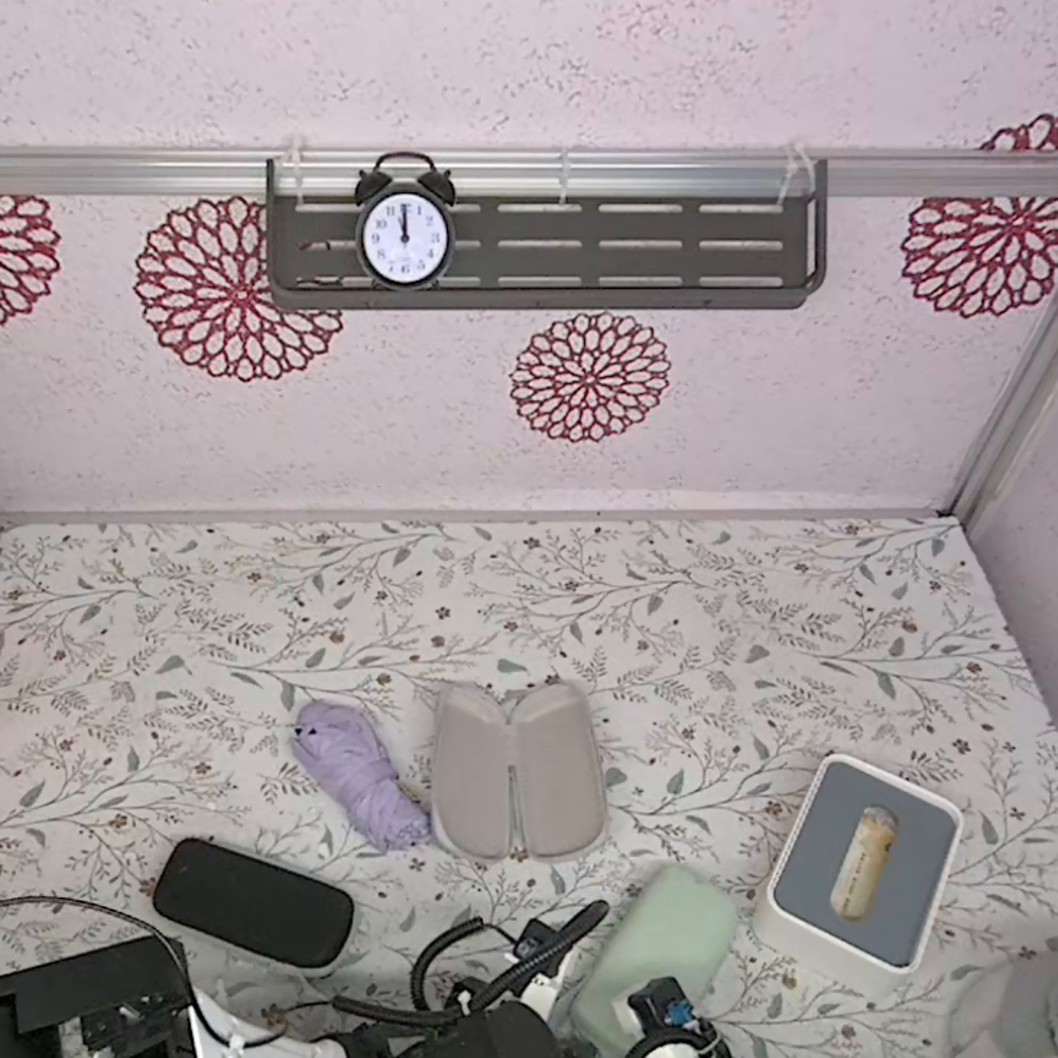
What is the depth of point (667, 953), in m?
0.887
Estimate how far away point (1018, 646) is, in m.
1.120
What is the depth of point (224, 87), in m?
0.909
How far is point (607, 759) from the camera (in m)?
1.039
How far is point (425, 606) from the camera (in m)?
1.164
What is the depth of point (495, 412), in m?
1.185
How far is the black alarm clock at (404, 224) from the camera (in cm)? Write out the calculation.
Opposite edges: (404, 155), (404, 294)
Actual span: about 12.6 cm
Apparent span = 294 - 155 = 139 px
Focal length: about 1080 px
Depth = focal length * actual span / apparent span = 1080 * 12.6 / 139 = 97.9 cm
